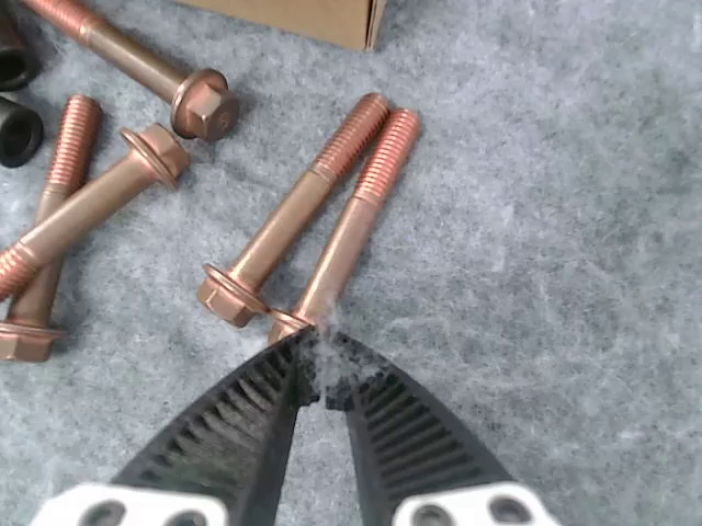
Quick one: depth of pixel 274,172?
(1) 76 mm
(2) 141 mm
2
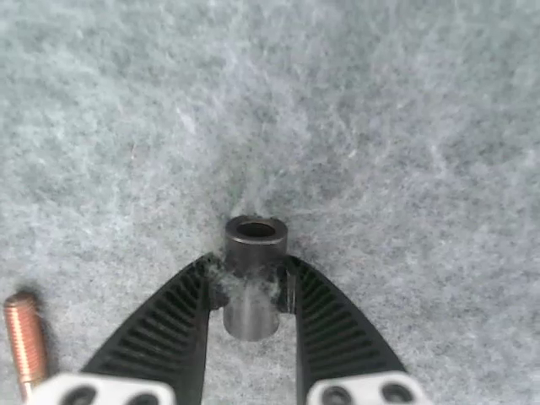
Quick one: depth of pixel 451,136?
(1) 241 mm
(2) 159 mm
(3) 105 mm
3
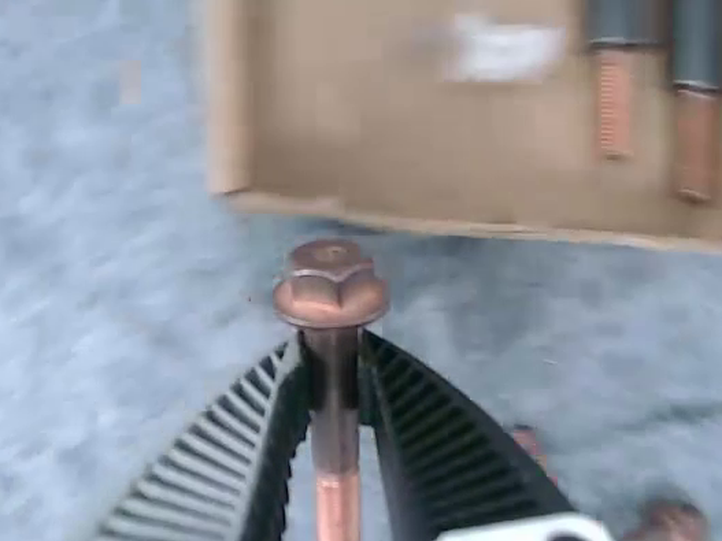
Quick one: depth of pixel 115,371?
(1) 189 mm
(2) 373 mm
1
